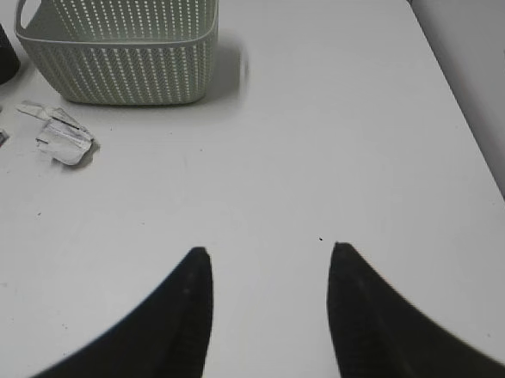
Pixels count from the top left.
How far is the waste paper at (56, 133) displaced sideways from the gripper fingers? Reply in plain English. Centering the tool tip on the waste paper at (56, 133) calls for a sideways translation of 217 mm to the left.
Going 200 mm along the direction the fingers point: short of the waste paper at (56, 133) still? yes
